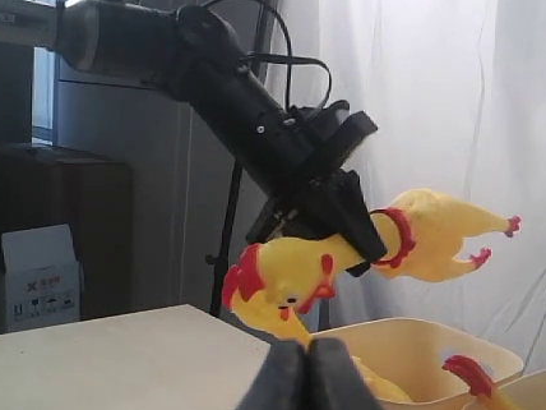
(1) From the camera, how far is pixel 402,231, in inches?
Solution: Pixel 402,231 sits about 18.6 in away.
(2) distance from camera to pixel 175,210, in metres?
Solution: Maybe 1.901 m.
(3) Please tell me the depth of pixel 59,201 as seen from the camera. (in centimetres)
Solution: I'd estimate 189.3 cm.
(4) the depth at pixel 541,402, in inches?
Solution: 24.8 in, roughly.
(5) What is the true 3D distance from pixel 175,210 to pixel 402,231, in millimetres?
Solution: Just about 1481 mm.
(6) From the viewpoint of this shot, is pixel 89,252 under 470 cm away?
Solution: Yes.
